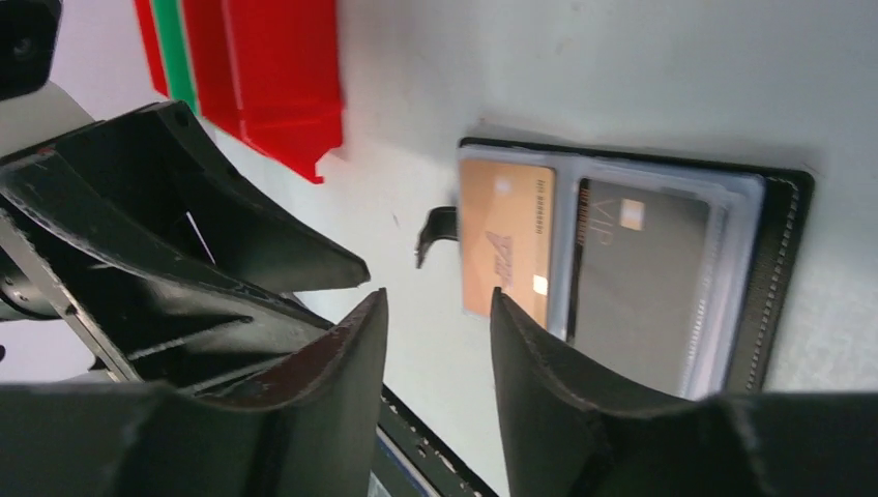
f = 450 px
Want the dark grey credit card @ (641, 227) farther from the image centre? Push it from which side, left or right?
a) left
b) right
a) left
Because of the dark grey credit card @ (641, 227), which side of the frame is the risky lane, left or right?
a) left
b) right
b) right
